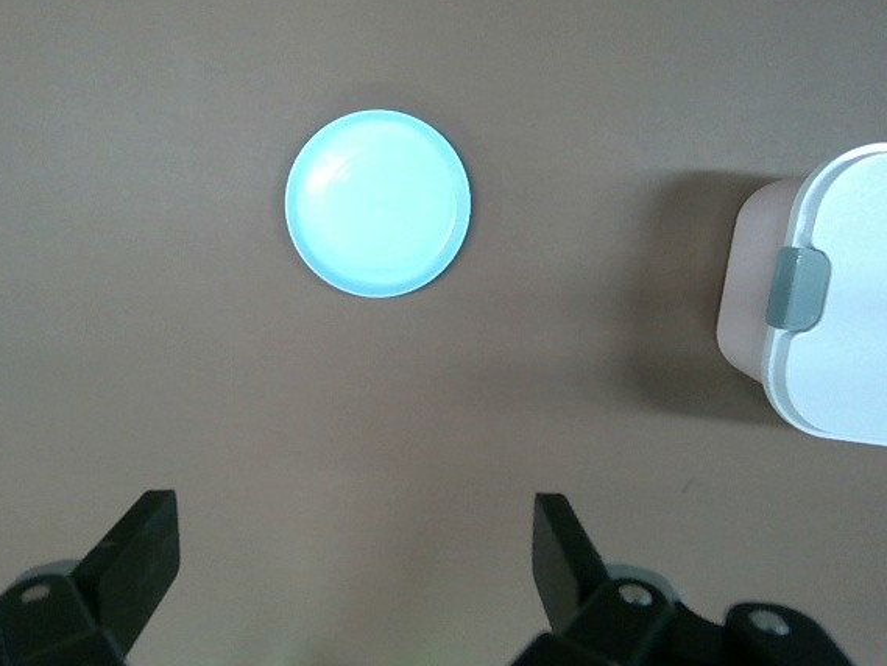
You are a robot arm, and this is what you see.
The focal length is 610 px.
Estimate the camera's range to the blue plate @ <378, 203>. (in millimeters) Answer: 616
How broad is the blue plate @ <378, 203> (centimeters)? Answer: 18.6
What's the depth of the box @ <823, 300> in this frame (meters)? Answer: 0.470
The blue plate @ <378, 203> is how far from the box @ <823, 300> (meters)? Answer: 0.395
